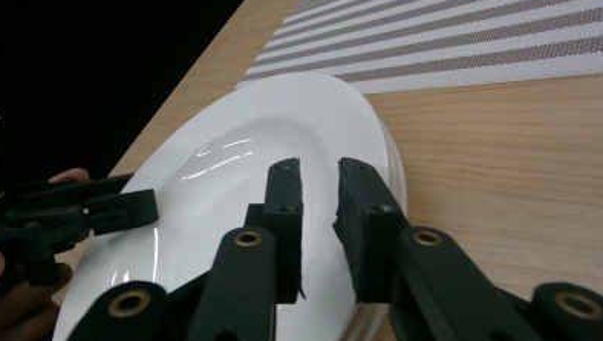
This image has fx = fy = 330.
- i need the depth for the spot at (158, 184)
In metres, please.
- It's about 0.245 m away.
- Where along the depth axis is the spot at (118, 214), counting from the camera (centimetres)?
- Estimated at 21.4 cm.
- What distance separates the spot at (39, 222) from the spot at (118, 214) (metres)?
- Just about 0.042 m.
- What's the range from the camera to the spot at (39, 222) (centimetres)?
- That's 19.1 cm.
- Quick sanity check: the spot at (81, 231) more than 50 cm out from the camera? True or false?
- false
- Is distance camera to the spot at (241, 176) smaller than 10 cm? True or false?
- false
